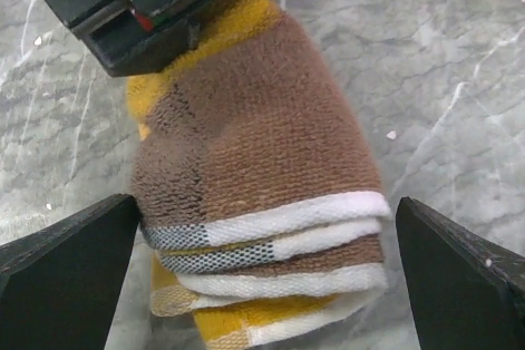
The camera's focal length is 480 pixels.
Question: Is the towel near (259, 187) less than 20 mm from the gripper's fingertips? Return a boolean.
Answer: false

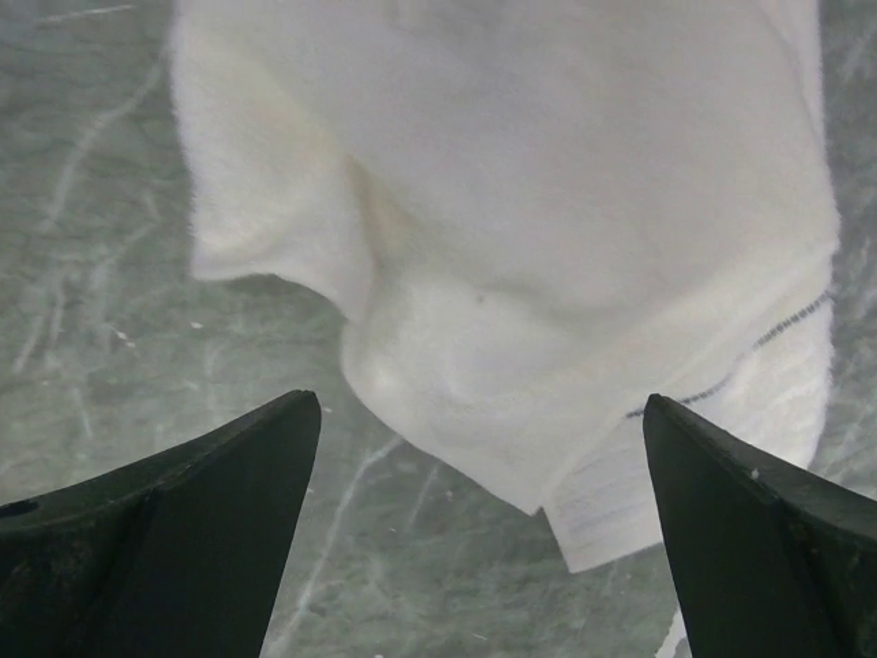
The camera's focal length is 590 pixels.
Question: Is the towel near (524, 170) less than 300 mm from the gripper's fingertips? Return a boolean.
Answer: true

